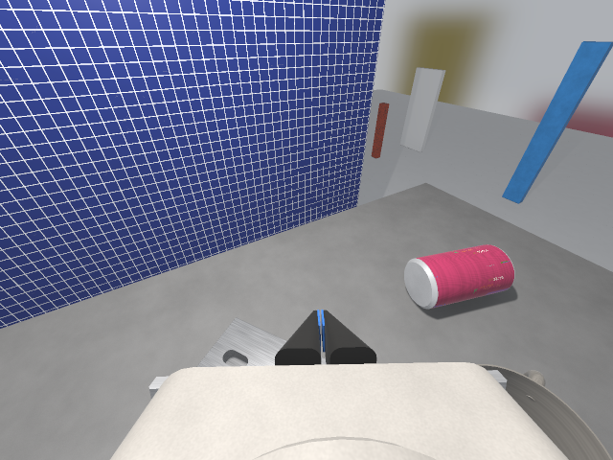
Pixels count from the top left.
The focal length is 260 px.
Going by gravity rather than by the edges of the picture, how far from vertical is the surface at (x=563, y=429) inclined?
Roughly 2 deg.
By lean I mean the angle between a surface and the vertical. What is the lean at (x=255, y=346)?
Roughly 90 deg.
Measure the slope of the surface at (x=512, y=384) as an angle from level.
Roughly 89 deg.
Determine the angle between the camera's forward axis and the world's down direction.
Roughly 53 deg.
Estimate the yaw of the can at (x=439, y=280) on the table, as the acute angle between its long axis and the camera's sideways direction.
Roughly 14 deg.
